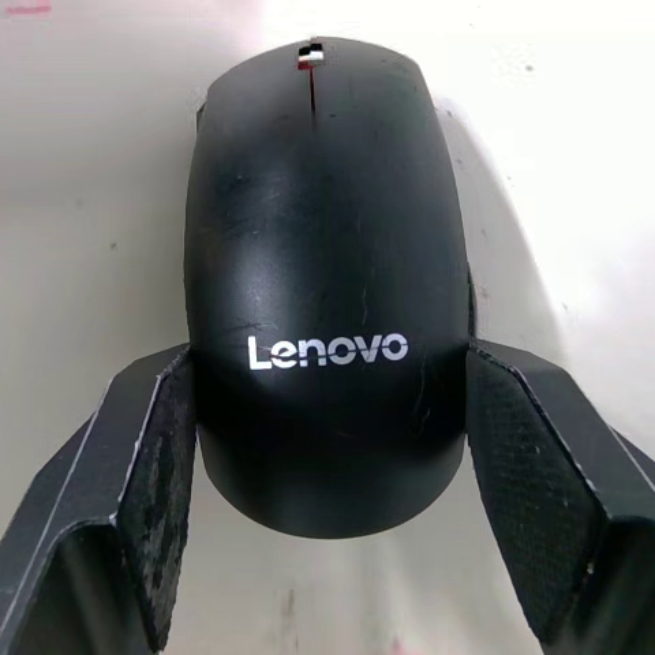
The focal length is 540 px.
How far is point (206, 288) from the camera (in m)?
0.096
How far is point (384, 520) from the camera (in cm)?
9.0
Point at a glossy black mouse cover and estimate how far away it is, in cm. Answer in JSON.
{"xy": [325, 258], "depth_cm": 8.9}
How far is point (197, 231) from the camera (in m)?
0.102
